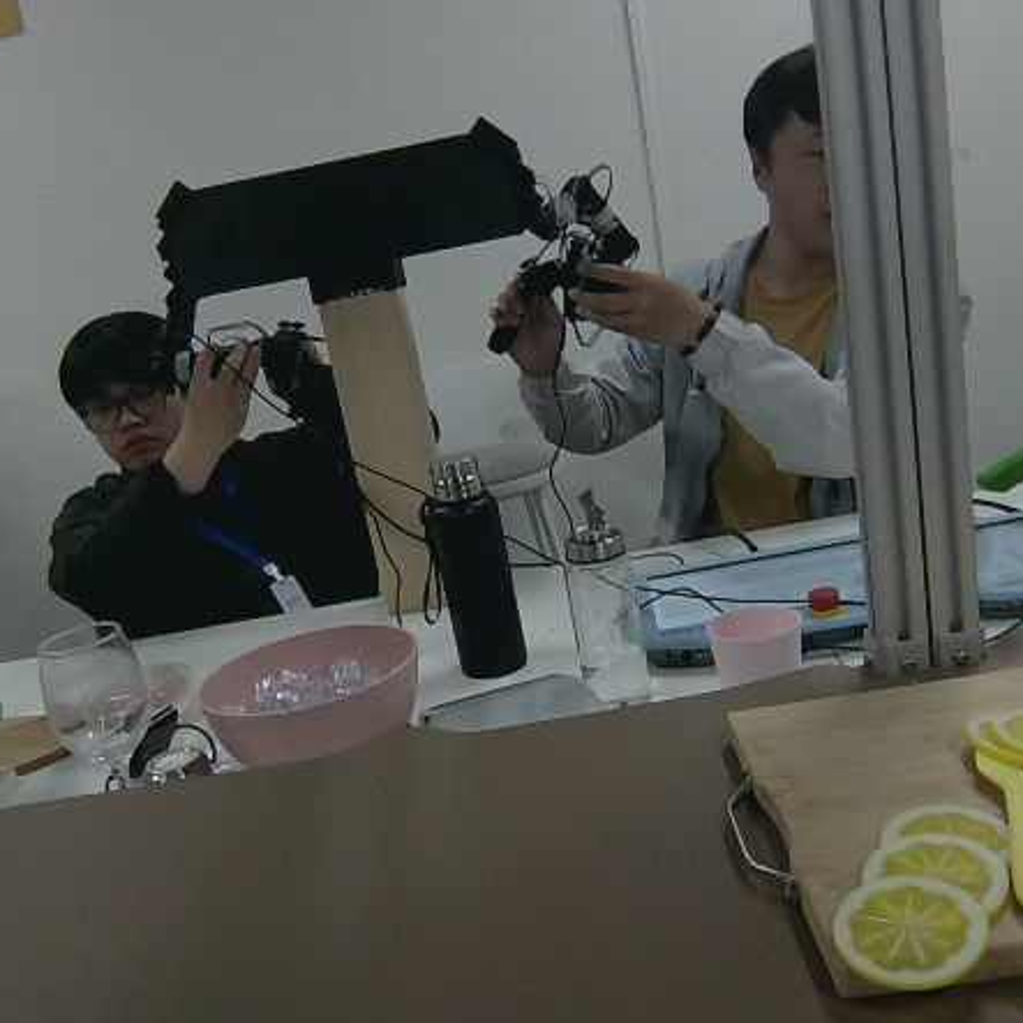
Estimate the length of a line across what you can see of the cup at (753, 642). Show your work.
Physical size ≈ 7.0 cm
Opposite edges: (712, 653), (799, 631)
Size in the image = sqrt((799 - 712)^2 + (653 - 631)^2) = 90 px
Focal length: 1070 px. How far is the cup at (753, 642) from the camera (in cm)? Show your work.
Distance from the camera = focal length * physical size / size in the image = 1070 * 7.0 / 90 = 83.2 cm
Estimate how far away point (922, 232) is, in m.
0.609
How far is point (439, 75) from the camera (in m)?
2.387
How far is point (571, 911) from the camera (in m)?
0.523
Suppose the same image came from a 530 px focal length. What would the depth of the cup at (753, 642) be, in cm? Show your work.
Distance from the camera = focal length * physical size / size in the image = 530 * 7.0 / 90 = 41.2 cm
